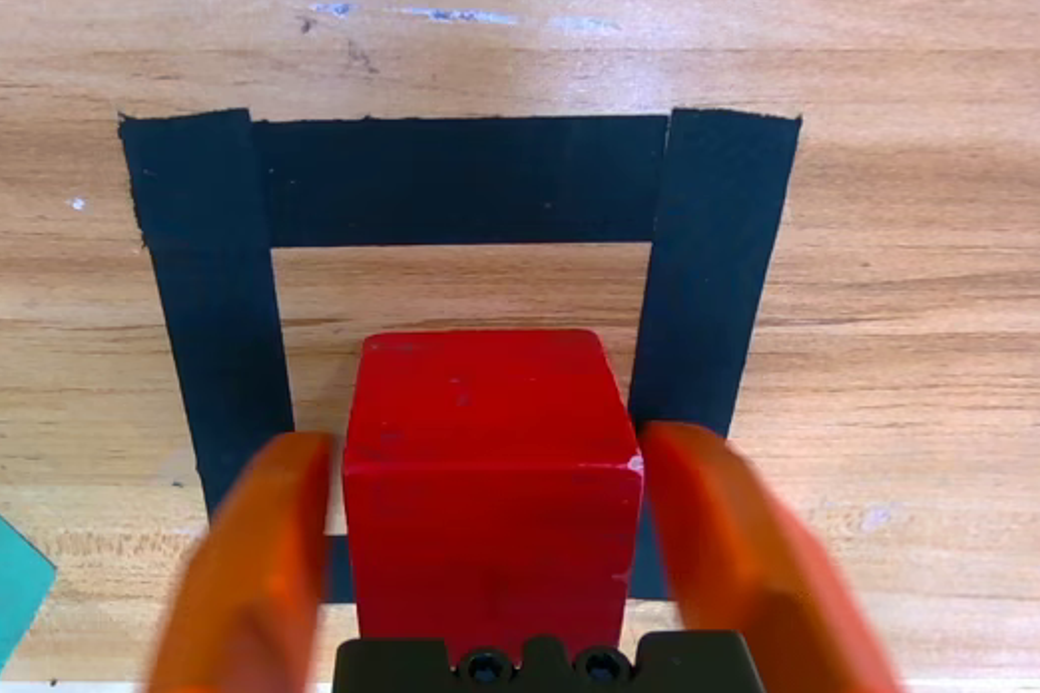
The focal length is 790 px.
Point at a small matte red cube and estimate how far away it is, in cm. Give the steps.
Position in the image: (491, 486)
Edges: (345, 495), (642, 495)
Apparent span = 642 - 345 = 297 px
Actual span ≈ 3.9 cm
Depth = focal length · actual span / apparent span = 790 · 3.9 / 297 = 10.4 cm
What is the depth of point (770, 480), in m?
0.154
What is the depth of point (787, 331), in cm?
13.6
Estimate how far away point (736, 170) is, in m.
0.121
